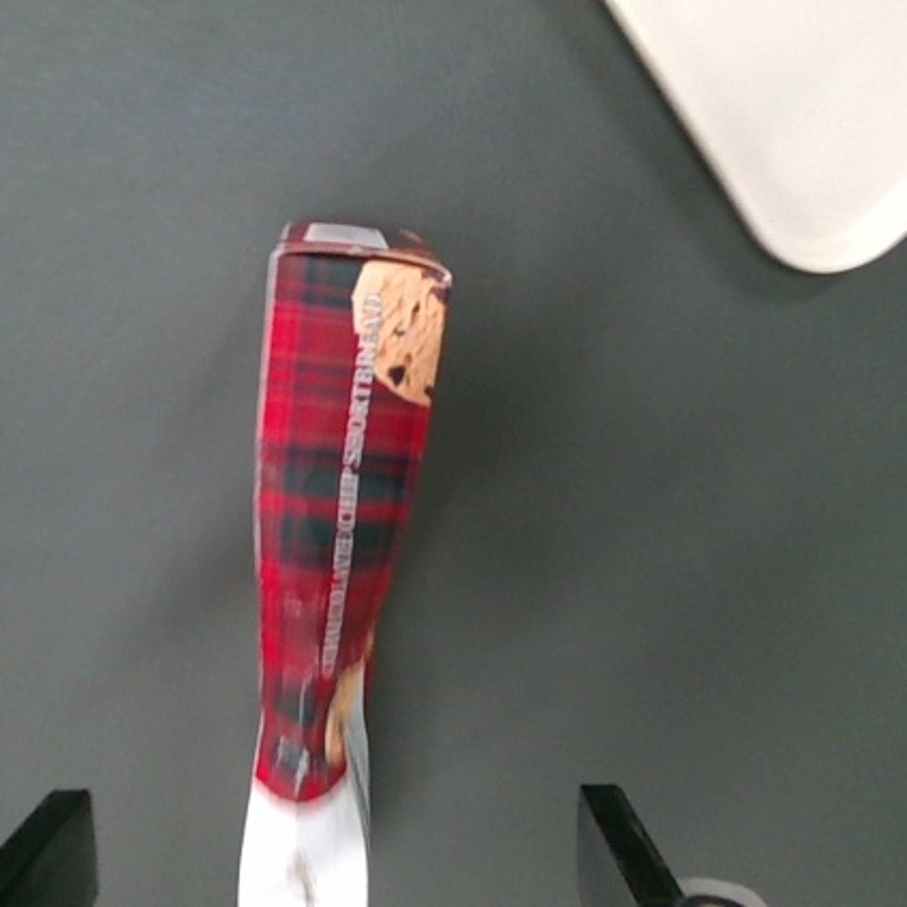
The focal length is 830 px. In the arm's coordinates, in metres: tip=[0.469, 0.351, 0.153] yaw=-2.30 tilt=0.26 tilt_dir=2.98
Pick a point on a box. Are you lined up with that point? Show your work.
Box: pixel (339, 535)
Spot straight below the gripper: (305, 595)
Offset right in the image ≈ 0.010 m
Offset up in the image ≈ 0.019 m
Image right, in the arm's axes = (cos(yaw), sin(yaw)) = (cos(-2.30), sin(-2.30)) = (-0.666, -0.746)
Image up, in the arm's axes = (-sin(yaw), cos(yaw)) = (0.746, -0.666)
Move = offset right × image right + offset up × image up = 0.010 × (-0.666, -0.746) + 0.019 × (0.746, -0.666) = (0.008, -0.020) m
Target = tip + move = (0.469, 0.351) + (0.008, -0.020) = (0.477, 0.331) m
Distance to move = √(0.008² + (-0.020)²) = 0.022 m
Lined up (within 0.02 m)? 0.022 ≥ 0.02, so no
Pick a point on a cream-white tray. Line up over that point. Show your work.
Cream-white tray: pixel (854, 105)
Spot straight below the gripper: (305, 595)
Offset right in the image ≈ 0.189 m
Offset up in the image ≈ 0.134 m
Image right, in the arm's axes = (cos(yaw), sin(yaw)) = (cos(-2.30), sin(-2.30)) = (-0.666, -0.746)
Image up, in the arm's axes = (-sin(yaw), cos(yaw)) = (0.746, -0.666)
Move = offset right × image right + offset up × image up = 0.189 × (-0.666, -0.746) + 0.134 × (0.746, -0.666) = (-0.026, -0.230) m
Target = tip + move = (0.469, 0.351) + (-0.026, -0.230) = (0.443, 0.121) m
Distance to move = √((-0.026)² + (-0.230)²) = 0.231 m
Lined up to begin with (within 0.02 m)? 0.231 ≥ 0.02, so no
